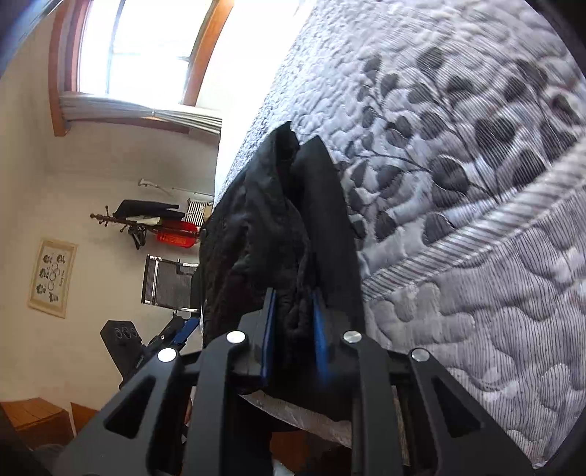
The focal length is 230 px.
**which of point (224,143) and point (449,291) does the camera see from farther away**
Point (224,143)

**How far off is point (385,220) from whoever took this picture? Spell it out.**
Twelve centimetres

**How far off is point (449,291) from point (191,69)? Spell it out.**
Two hundred thirty-three centimetres

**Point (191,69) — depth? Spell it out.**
One hundred forty-five centimetres

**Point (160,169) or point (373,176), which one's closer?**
Point (373,176)

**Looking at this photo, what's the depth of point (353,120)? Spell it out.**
Fifteen centimetres

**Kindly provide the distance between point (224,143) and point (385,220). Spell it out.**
One hundred twenty-four centimetres

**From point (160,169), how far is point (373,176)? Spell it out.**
Two hundred ninety-nine centimetres

